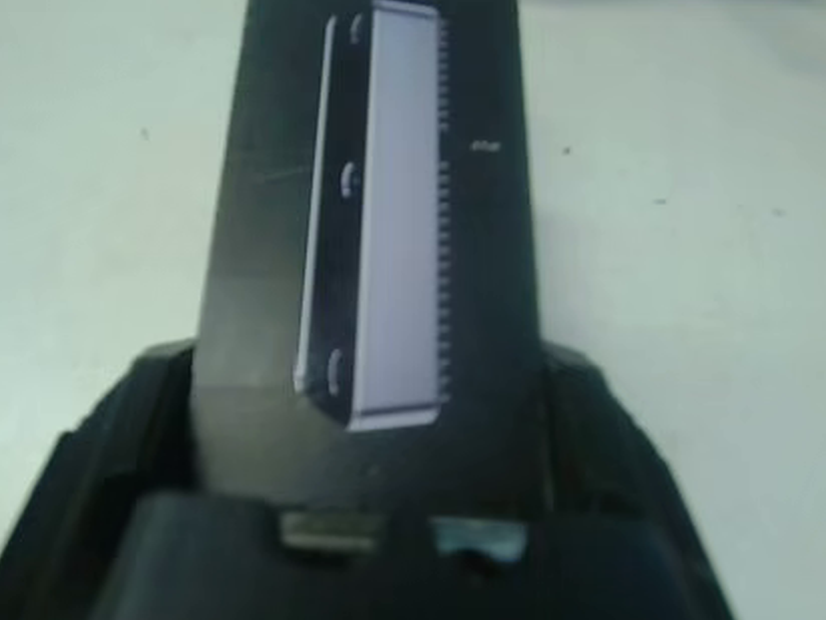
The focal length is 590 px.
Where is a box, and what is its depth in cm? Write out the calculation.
Position in the image: (367, 366)
Edge pixels: (216, 230), (532, 243)
Apparent size = sqrt((532 - 216)^2 + (243 - 230)^2) = 316 px
Real size ≈ 5.4 cm
Distance = focal length * real size / apparent size = 590 * 5.4 / 316 = 10.1 cm
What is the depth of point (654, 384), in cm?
14.8
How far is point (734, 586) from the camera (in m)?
0.13
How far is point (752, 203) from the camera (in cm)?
17.7
